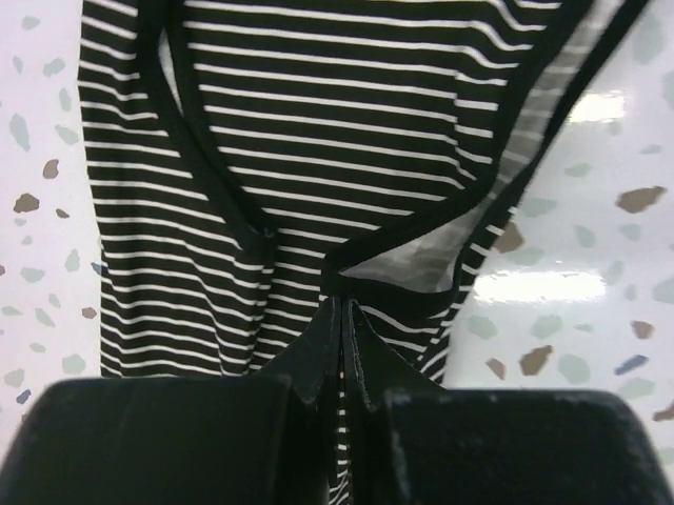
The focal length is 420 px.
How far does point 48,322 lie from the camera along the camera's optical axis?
10.33 inches

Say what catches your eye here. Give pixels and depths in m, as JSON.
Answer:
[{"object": "table", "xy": [590, 105], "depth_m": 0.181}]

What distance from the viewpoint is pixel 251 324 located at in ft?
0.740

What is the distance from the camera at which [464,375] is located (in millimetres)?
225

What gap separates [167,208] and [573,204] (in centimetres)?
20.5

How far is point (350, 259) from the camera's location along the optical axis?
207mm

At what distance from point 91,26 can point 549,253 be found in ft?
0.792

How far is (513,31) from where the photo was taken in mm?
175

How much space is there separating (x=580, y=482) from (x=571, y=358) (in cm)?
21.3

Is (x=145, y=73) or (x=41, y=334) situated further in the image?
(x=41, y=334)

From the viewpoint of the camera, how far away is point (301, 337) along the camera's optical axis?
0.342ft

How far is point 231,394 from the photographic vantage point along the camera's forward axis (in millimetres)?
33

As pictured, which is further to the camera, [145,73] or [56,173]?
[56,173]

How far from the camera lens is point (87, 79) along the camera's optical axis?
0.655 ft

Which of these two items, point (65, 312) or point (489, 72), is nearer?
point (489, 72)

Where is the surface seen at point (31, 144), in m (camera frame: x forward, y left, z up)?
(0.231, 0.177, 0.065)

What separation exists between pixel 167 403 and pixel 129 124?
0.218 meters

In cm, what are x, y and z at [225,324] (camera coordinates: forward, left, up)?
(22.8, 6.6, -3.6)
